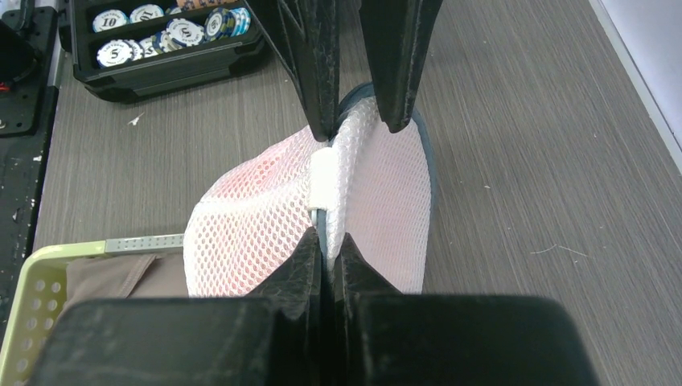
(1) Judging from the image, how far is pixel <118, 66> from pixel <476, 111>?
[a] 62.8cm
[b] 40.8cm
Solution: b
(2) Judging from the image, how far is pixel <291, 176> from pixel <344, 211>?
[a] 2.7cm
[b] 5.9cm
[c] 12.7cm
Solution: b
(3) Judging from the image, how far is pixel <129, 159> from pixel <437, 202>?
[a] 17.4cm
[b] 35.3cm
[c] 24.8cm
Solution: b
